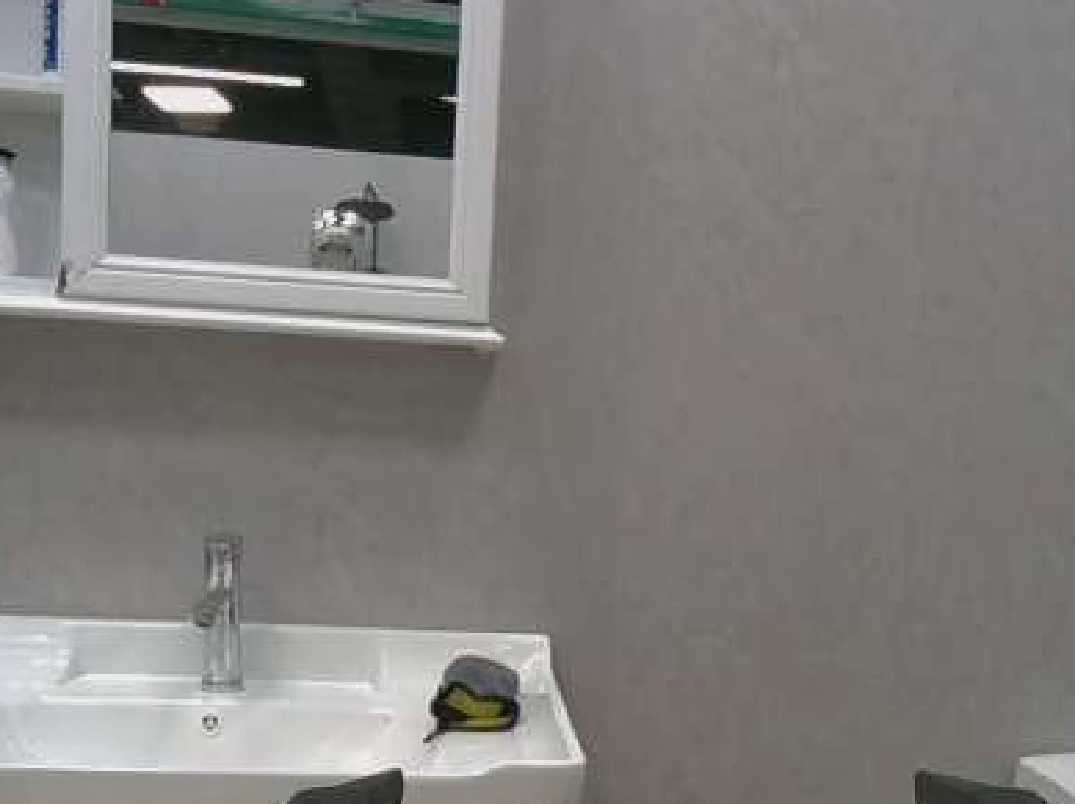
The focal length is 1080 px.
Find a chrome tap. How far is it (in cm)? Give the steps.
Pixel: (219, 606)
Edge pixels: (216, 534), (216, 692)
Size in the image = 692 - 534 = 158 px
True size ≈ 19.5 cm
Depth = focal length · true size / size in the image = 1080 · 19.5 / 158 = 133.3 cm
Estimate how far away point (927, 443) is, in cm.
146.9
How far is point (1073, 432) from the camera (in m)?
1.491
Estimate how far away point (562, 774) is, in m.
0.992
